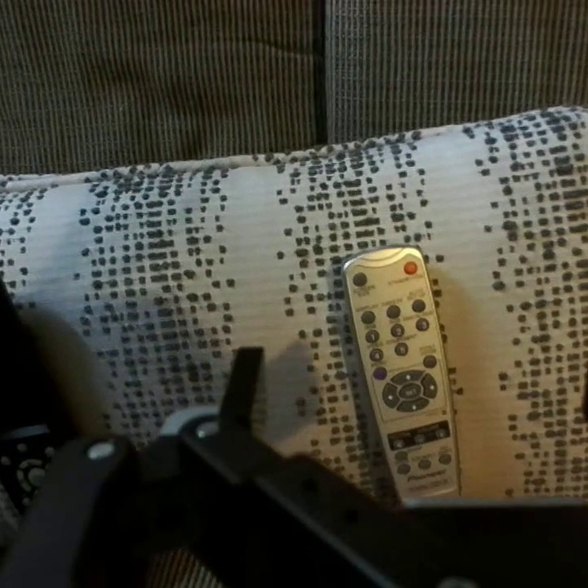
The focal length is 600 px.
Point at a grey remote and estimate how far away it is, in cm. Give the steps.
Location: (387, 280)
Opposite edges: (366, 382), (446, 366)
Size in the image = sqrt((446 - 366)**2 + (382 - 366)**2) = 82 px
True size ~ 4.5 cm
Distance from the camera = focal length * true size / size in the image = 600 * 4.5 / 82 = 32.9 cm
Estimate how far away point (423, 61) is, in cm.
45.7
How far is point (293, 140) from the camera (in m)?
0.51
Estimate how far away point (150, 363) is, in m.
0.35
